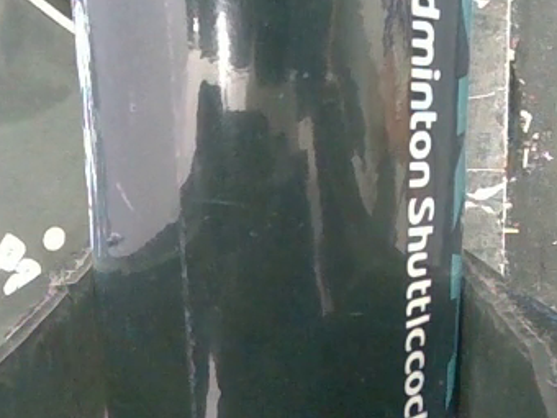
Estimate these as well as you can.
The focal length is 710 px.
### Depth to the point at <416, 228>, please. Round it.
about 4 inches

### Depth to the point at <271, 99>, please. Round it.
about 4 inches

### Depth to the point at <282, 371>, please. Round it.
about 4 inches

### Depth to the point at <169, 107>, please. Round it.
about 4 inches

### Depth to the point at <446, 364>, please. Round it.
about 5 inches

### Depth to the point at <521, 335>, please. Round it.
about 4 inches

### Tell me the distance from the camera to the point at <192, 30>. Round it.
about 4 inches

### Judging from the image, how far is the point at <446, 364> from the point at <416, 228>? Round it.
about 1 inch

